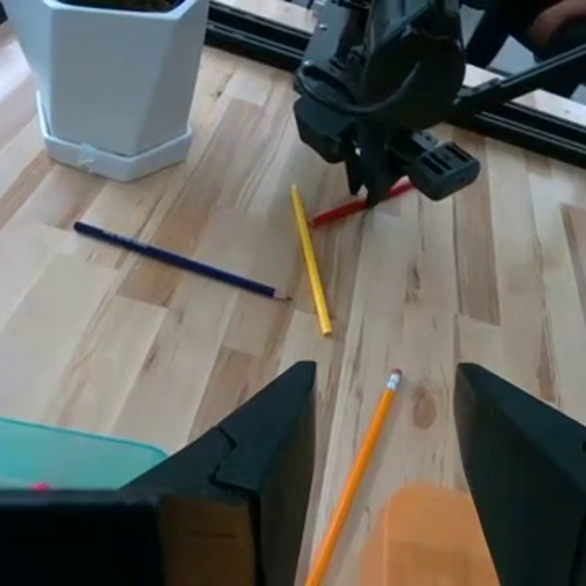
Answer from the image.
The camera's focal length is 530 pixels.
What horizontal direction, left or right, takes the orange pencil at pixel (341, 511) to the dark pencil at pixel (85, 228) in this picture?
Left

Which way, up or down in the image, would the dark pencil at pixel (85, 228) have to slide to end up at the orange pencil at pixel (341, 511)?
Down

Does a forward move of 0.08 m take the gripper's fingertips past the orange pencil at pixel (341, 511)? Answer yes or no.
No

